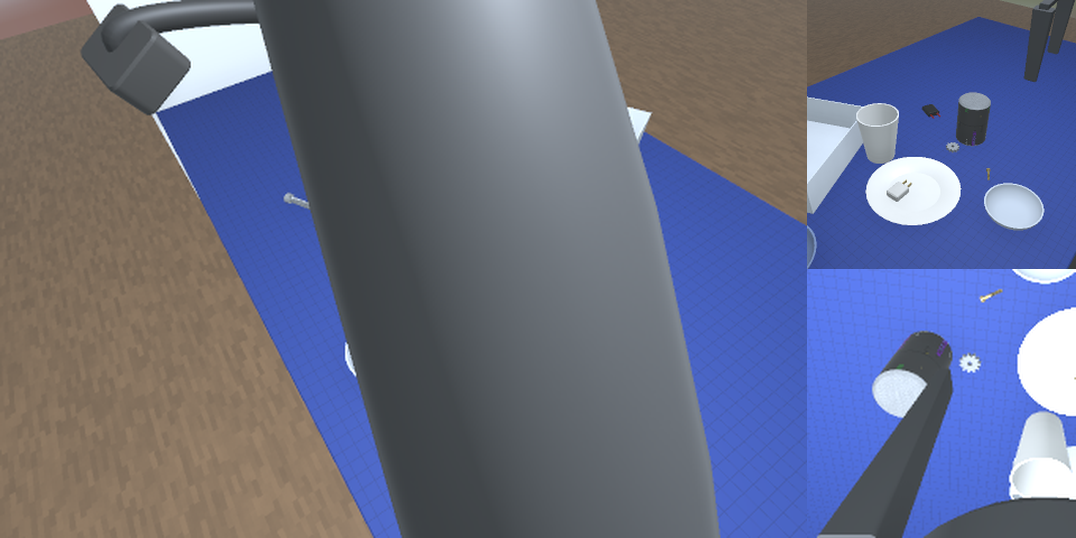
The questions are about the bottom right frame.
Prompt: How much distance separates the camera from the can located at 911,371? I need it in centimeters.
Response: 46.7

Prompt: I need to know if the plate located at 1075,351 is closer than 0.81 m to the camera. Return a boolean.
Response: True

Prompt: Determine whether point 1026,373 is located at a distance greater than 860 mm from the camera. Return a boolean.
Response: False

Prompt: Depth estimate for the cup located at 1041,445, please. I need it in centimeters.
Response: 51.6

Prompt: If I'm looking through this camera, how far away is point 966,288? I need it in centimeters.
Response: 48.8

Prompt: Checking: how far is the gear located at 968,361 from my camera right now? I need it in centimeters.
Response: 55.4

